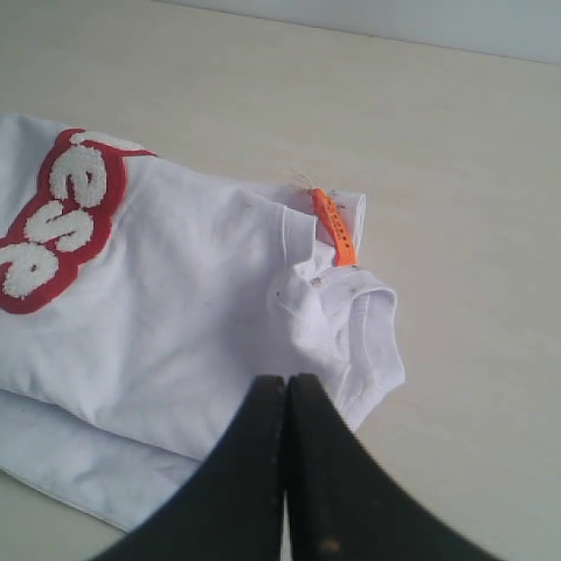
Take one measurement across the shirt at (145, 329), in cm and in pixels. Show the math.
Real size ~ 20.1 cm
Edges: (100, 518), (185, 167)
Apparent size = sqrt((185 - 100)**2 + (518 - 167)**2) = 361 px
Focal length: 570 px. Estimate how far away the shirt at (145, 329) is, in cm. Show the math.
Distance = focal length * real size / apparent size = 570 * 20.1 / 361 = 31.7 cm
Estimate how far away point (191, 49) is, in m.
0.548
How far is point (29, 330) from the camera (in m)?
0.316
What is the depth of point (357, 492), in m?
0.075
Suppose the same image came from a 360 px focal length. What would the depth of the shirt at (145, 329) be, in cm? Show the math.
Distance = focal length * real size / apparent size = 360 * 20.1 / 361 = 20.0 cm
